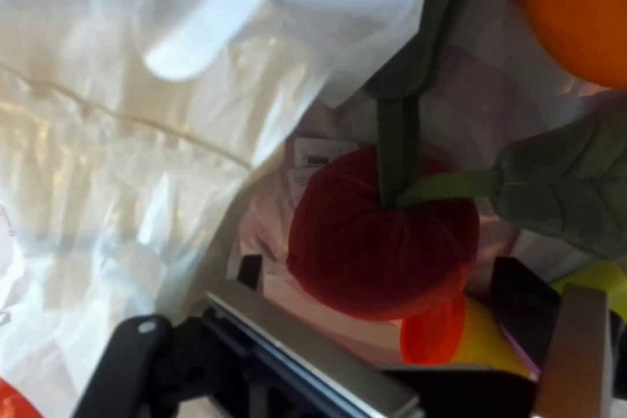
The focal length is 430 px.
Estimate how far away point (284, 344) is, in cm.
8.9
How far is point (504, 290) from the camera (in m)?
0.15
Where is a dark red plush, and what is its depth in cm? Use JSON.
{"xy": [383, 256], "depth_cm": 17.2}
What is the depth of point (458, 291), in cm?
18.1
